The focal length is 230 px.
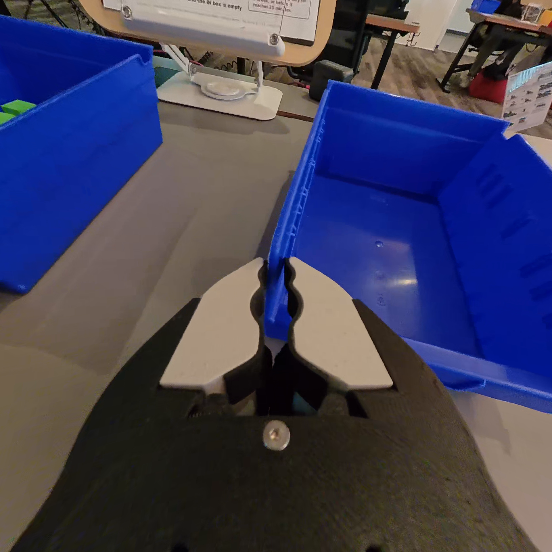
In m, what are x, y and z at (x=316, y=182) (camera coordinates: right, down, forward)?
(0.056, -0.131, 0.325)

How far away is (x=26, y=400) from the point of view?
0.148m

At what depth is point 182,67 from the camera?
1.400 feet

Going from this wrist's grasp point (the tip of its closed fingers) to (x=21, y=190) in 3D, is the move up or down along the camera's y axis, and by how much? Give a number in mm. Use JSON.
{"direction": "up", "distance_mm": 47}

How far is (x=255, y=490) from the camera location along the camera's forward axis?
0.139ft

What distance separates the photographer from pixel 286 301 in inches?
7.00

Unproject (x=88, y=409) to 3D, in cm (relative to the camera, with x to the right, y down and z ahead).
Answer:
(-12.1, 8.6, 15.0)

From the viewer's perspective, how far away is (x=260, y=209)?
282 millimetres

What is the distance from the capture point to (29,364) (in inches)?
6.30

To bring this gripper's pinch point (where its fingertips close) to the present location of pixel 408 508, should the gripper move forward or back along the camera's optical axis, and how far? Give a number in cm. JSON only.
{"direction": "back", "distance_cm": 10.4}

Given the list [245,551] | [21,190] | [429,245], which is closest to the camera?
[245,551]

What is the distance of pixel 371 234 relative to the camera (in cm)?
27.7

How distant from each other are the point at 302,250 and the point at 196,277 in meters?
0.111

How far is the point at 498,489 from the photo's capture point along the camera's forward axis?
0.153 metres

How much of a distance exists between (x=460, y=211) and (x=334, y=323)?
30.2cm

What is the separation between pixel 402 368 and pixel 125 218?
0.923 ft

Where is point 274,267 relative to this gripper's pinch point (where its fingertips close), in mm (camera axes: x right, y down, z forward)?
(0, 4, -20)

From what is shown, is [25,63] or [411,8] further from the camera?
[411,8]

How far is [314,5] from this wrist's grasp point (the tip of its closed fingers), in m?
0.395

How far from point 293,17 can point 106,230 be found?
371mm

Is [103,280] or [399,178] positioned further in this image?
[399,178]

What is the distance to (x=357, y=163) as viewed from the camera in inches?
12.81

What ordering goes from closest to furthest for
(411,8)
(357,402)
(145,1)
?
(357,402) → (145,1) → (411,8)

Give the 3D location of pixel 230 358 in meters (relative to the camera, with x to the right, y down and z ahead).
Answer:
(-0.014, 0.025, 0.071)

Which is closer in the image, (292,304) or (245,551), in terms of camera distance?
(245,551)

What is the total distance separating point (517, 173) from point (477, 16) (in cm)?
439.0
